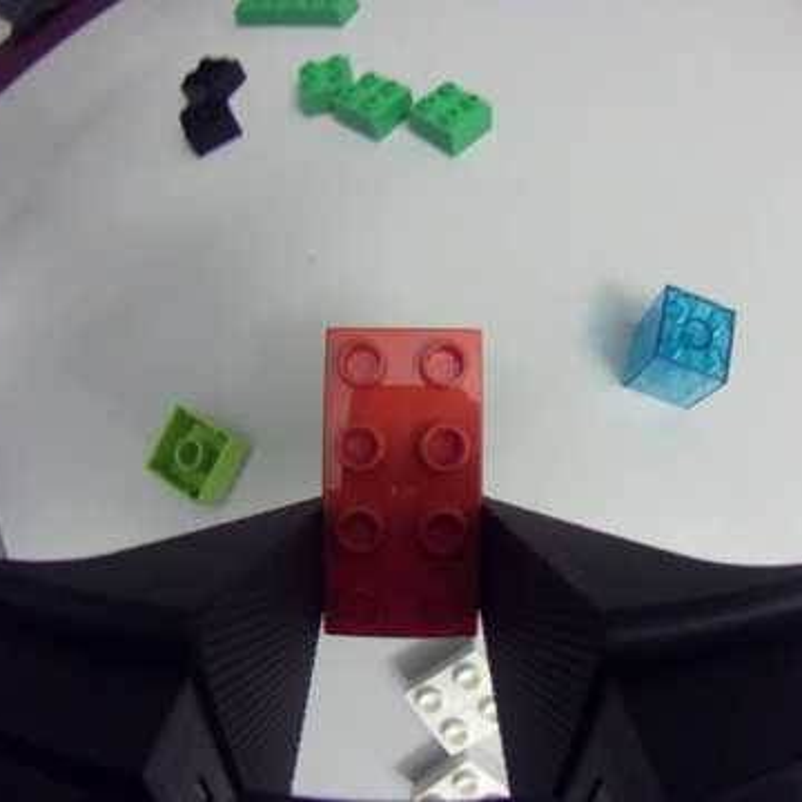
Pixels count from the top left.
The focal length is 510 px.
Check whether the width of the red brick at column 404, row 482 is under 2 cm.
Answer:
nope
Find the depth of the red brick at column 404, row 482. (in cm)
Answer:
roughly 9.6 cm
